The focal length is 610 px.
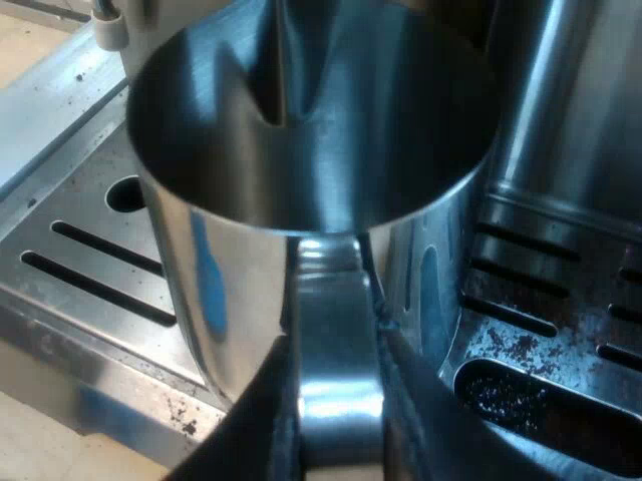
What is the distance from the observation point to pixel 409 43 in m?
0.173

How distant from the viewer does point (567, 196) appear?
21.7cm

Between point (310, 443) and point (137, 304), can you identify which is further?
point (137, 304)

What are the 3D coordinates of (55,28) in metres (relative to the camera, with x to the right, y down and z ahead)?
(-0.181, -0.148, 0.408)

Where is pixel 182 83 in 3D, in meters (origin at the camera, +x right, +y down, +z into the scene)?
(-0.039, -0.044, 0.163)

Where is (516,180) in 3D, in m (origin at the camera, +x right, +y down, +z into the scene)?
(0.067, -0.026, 0.223)

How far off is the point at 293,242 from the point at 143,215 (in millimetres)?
131

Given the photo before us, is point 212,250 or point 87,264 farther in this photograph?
point 87,264

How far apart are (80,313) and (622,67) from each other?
0.607 feet

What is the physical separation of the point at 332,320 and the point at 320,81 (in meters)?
0.103

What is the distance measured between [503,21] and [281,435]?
0.502 feet

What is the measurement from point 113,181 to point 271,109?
3.60 inches

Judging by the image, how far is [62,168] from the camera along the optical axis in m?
0.253

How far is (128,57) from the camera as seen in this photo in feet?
0.857

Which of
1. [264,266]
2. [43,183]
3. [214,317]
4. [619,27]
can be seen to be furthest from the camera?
[43,183]

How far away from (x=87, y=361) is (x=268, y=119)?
0.096 metres

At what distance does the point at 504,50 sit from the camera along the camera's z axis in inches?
7.53

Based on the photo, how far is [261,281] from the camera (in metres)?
0.126

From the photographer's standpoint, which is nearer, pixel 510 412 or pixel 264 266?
pixel 264 266

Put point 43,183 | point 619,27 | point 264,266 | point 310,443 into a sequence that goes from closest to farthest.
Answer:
point 310,443 → point 264,266 → point 619,27 → point 43,183

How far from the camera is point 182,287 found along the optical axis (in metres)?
0.148

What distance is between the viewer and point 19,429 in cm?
24.0

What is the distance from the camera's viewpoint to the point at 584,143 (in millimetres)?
201
